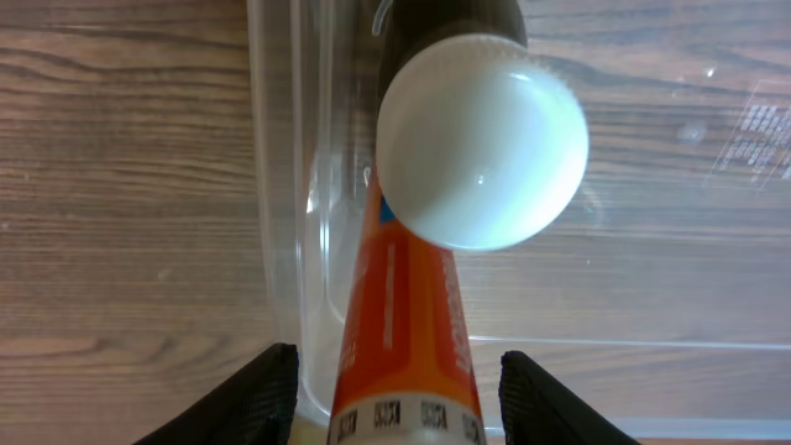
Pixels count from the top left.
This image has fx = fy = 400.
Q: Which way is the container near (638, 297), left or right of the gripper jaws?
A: right
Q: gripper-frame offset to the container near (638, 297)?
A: right by 13.9 cm, down by 6.7 cm, forward by 11.7 cm
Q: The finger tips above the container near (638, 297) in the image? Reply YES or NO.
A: NO
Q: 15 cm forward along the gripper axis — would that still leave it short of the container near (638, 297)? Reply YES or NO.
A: NO
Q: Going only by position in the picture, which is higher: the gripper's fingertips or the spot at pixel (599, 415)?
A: the gripper's fingertips
